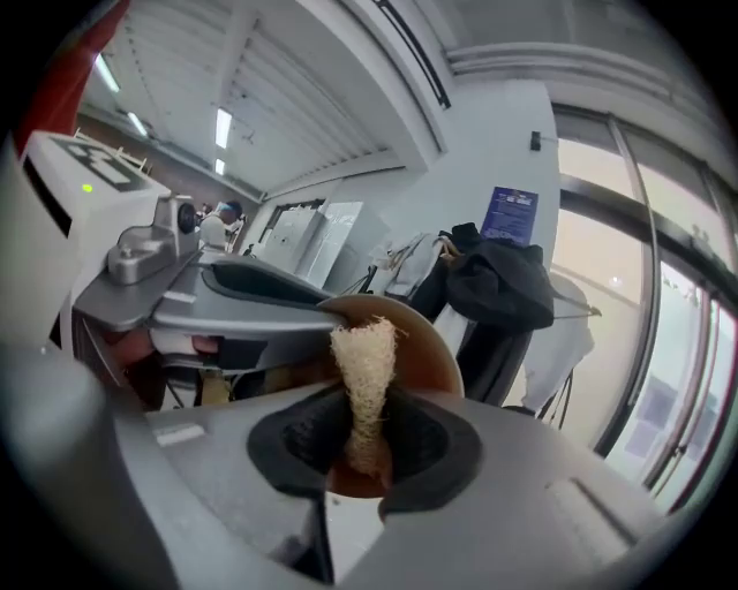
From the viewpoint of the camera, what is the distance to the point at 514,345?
0.446 m

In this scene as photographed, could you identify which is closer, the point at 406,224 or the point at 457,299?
the point at 457,299

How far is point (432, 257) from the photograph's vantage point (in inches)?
30.46

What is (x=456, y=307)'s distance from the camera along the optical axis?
20.93 inches

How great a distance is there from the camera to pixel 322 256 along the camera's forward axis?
1211mm

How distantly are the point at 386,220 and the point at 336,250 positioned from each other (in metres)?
0.603

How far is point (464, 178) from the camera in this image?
1.118 meters

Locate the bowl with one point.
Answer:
[423, 345]

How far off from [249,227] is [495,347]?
20.945 feet

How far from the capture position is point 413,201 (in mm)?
1346

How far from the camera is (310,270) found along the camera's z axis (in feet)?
4.099

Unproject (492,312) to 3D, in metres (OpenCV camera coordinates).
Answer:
(0.366, 0.055, 0.457)

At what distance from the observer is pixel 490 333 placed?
51.2 centimetres

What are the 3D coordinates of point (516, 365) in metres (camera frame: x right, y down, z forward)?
(0.445, 0.220, 0.418)

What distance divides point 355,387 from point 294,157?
3552 mm

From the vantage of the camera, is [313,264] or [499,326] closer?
[499,326]

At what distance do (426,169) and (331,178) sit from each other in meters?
1.551

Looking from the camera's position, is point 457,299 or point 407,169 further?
point 407,169

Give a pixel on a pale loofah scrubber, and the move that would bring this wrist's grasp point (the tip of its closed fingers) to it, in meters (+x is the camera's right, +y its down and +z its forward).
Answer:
(364, 375), offset (0.003, -0.008, -0.015)
